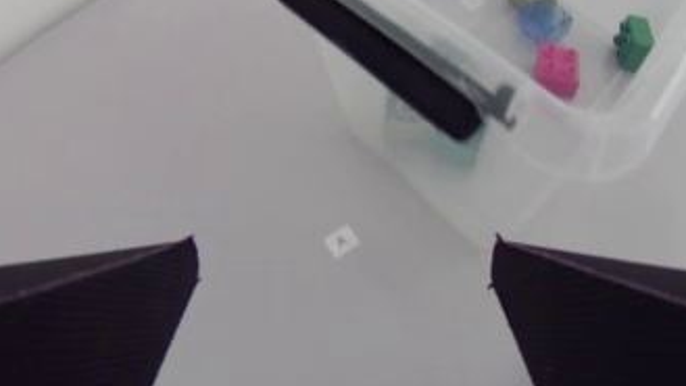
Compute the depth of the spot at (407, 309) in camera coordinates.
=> 27.1 cm
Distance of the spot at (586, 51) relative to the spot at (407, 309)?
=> 25.0 cm
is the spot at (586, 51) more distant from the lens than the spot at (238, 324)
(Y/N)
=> Y
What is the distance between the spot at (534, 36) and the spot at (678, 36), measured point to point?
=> 23.2 cm
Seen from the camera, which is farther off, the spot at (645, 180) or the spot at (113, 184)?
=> the spot at (113, 184)
